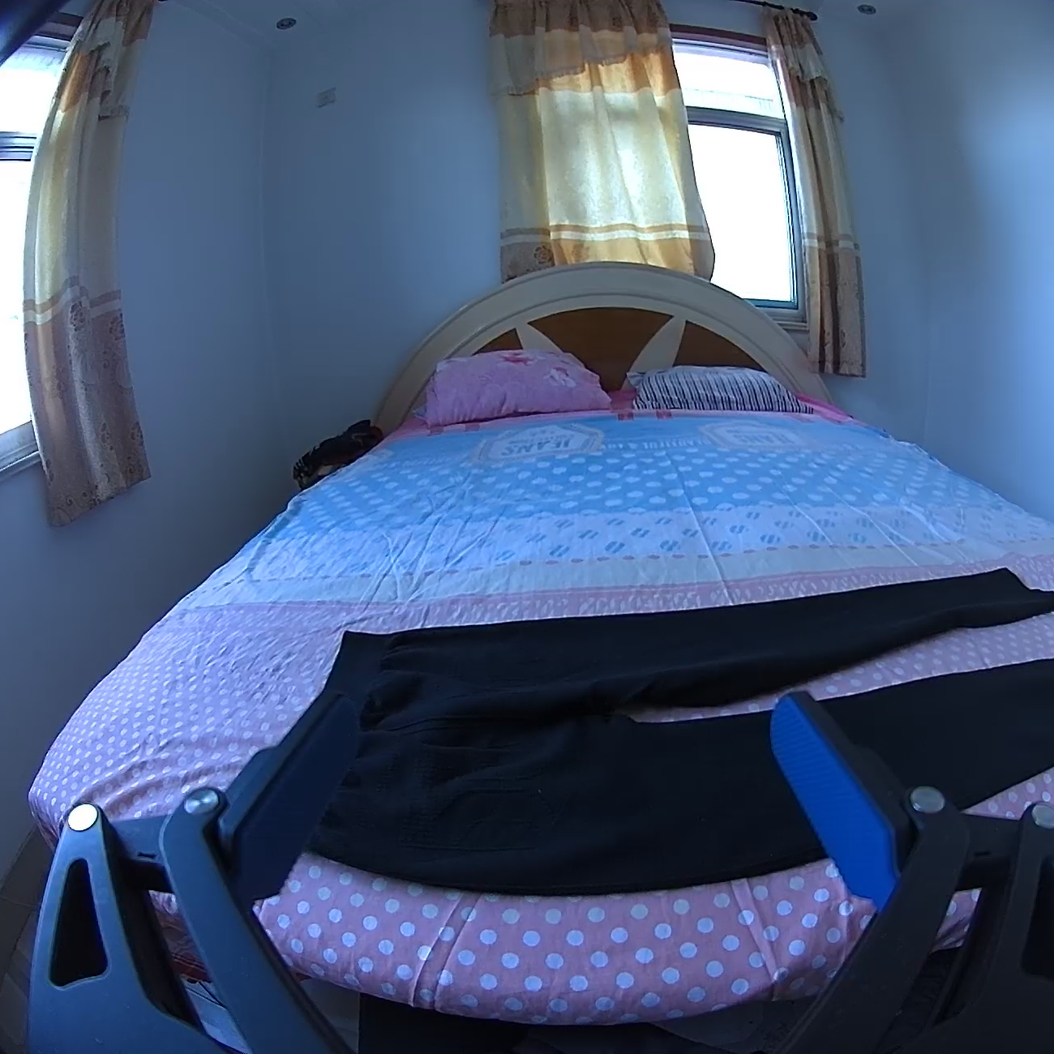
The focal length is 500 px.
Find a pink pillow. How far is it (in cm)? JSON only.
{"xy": [488, 386], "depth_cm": 150.5}
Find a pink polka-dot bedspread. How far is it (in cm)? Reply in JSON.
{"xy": [227, 671], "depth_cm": 44.9}
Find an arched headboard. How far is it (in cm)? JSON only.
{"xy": [619, 316], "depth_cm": 177.3}
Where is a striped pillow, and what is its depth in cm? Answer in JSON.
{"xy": [682, 386], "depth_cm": 159.8}
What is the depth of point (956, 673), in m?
0.338
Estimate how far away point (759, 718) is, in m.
0.350
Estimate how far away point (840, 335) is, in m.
1.700
